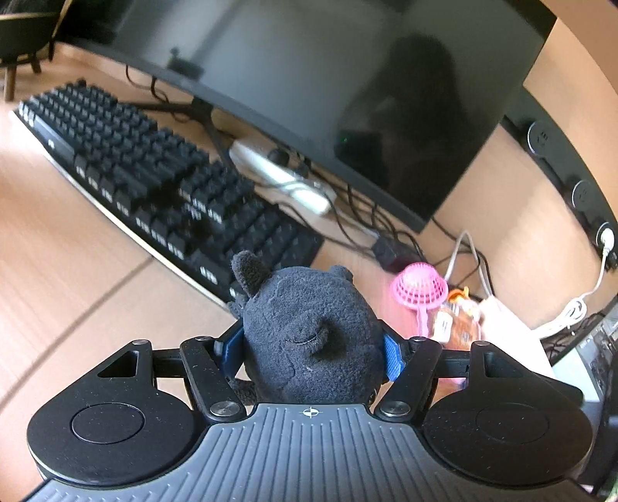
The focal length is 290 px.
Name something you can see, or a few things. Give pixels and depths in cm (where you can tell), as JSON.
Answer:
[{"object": "pale pink box", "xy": [506, 328]}, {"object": "black plush toy", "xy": [309, 331], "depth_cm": 9.9}, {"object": "keyboard", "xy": [162, 192], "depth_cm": 23.1}]

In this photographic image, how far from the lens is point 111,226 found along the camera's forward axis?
210 mm

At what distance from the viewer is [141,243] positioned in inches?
8.30

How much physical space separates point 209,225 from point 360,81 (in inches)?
9.02

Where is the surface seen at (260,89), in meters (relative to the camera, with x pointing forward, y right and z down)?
(0.303, -0.057, -0.197)

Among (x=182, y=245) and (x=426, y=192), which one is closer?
(x=182, y=245)

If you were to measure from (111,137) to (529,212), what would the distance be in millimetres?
641

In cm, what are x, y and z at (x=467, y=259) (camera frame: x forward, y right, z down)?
(48.7, 29.9, 0.8)

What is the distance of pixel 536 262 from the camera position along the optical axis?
0.453 meters

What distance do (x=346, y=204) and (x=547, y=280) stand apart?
0.466 metres

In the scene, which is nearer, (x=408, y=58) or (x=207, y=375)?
(x=207, y=375)

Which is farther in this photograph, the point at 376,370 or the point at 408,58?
the point at 408,58

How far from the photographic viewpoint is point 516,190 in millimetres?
407

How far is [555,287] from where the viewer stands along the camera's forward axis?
1.505ft

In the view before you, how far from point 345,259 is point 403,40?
292 millimetres

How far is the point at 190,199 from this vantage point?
24.5cm

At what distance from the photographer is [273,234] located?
264mm

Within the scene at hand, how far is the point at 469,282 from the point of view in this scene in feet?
1.665
